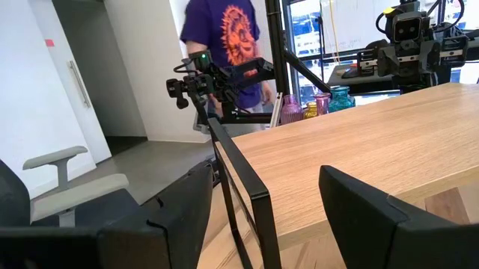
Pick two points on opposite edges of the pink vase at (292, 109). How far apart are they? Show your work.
Physical size ≈ 5.4 cm
Edge pixels: (281, 109), (301, 109)
Size in the image = 301 - 281 = 20 px
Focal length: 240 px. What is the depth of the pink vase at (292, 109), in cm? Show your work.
Depth = focal length * physical size / size in the image = 240 * 5.4 / 20 = 64.8 cm
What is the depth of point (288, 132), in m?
0.307
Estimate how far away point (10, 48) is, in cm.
224.0
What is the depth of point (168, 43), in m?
2.932
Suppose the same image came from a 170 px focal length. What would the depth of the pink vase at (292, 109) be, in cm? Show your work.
Depth = focal length * physical size / size in the image = 170 * 5.4 / 20 = 45.9 cm
